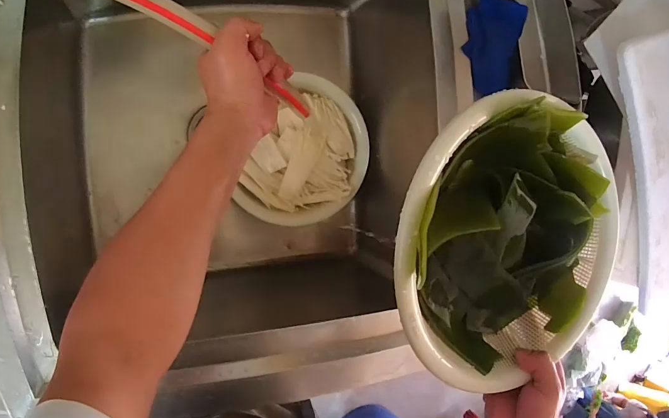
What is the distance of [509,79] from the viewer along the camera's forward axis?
45.0 cm

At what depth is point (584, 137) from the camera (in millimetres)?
290

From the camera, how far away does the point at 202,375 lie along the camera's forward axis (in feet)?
1.314

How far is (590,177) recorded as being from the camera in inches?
10.91

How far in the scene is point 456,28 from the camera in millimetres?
471

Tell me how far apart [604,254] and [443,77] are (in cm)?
29.1

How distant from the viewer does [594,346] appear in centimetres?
191.7

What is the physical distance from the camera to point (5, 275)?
0.304 meters

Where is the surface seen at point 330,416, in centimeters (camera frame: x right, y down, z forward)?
(-0.7, 82.5, 139.9)

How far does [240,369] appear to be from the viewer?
419 mm

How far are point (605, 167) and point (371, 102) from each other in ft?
1.407

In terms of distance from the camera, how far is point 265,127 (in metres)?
0.340

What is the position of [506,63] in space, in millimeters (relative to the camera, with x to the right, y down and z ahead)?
(223, -195, 446)

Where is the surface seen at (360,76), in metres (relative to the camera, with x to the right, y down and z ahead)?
(0.049, -0.244, 0.684)
